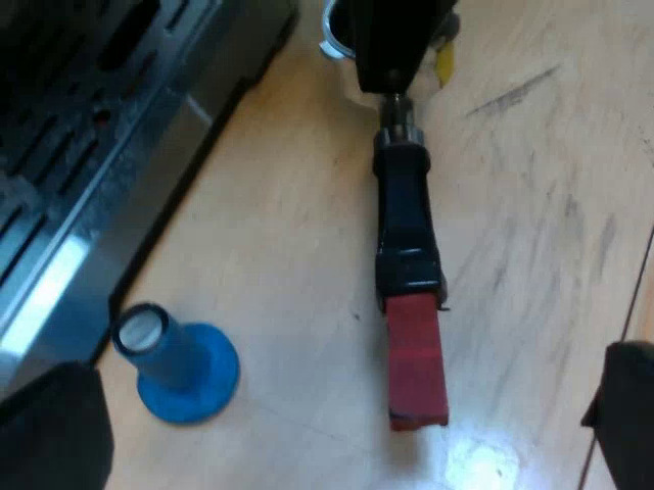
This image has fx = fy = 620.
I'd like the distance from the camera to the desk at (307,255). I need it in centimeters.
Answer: About 34.6cm
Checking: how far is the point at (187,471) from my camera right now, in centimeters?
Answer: About 30.3cm
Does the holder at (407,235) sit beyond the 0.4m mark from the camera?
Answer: No
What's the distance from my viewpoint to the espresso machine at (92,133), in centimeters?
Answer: About 32.7cm
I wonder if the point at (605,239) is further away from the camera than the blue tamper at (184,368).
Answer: Yes
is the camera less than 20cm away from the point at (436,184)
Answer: No
